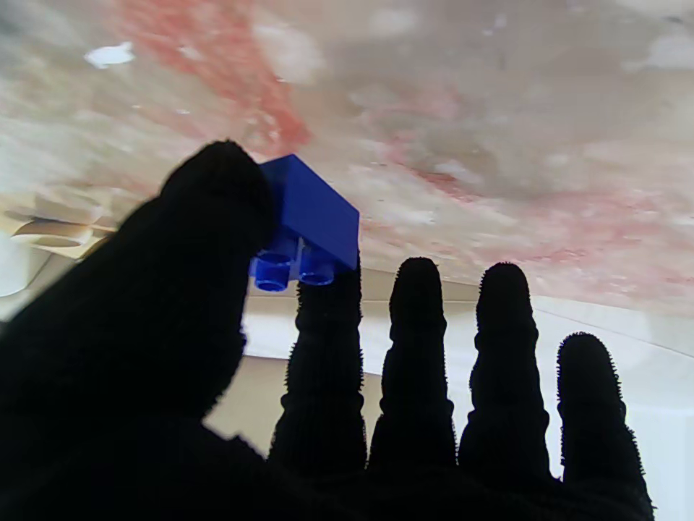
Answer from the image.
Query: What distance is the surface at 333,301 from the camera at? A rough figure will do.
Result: 12 centimeters
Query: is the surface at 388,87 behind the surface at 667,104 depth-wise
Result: Yes
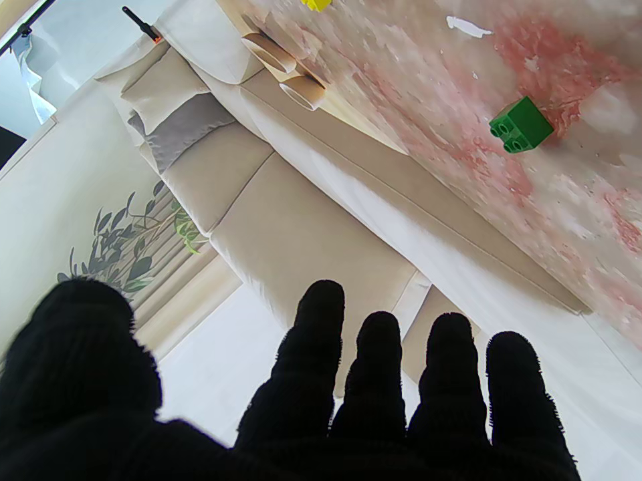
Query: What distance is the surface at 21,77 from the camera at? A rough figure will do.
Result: 236 centimeters
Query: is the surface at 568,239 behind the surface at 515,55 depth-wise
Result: Yes
